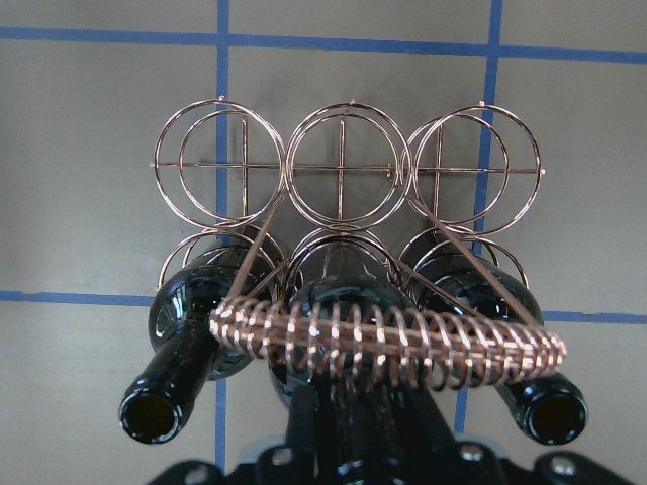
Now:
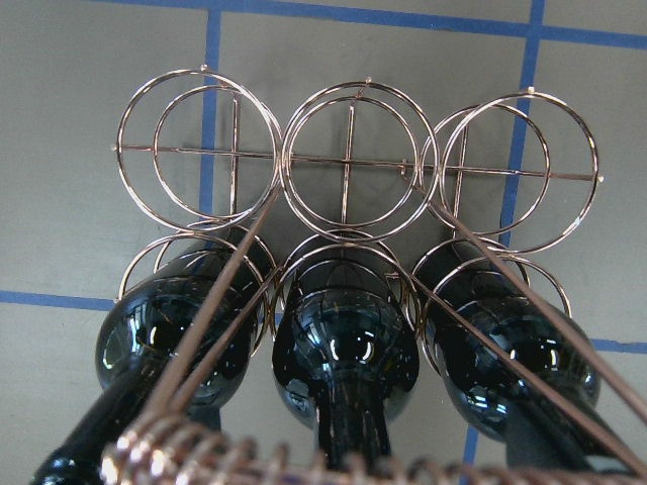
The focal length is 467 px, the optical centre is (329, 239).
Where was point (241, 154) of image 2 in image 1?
[250, 165]
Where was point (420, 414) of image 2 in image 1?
hidden
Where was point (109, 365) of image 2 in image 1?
[160, 334]
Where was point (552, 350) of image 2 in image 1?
[505, 306]
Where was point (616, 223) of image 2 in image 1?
[574, 210]
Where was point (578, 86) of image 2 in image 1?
[533, 95]
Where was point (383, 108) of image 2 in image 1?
[368, 122]
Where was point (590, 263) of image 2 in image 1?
[554, 245]
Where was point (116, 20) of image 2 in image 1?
[140, 58]
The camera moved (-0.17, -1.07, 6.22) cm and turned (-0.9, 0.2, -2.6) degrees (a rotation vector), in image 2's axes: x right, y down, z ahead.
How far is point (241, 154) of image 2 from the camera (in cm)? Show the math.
Same point in image 1: (250, 165)
Lens distortion: small
Corrected for the turn = (250, 165) rotated by (0.9, -0.2, 2.6) degrees = (252, 154)
Disparity in x = 252 - 241 = 11 px
Pixels from centre = 252 - 329 = -77 px
Depth = (focal length · move right - pixels from centre · move ahead) / disparity = (467 · (-0.17) - (-77) · 6.22) / 11 = (-79.39 - (-478.94)) / 11 = 399.55 / 11 = 36.3 cm
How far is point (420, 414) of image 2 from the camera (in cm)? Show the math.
Same point in image 1: hidden, so can't triangulate
Depth ≈ 40.3 cm
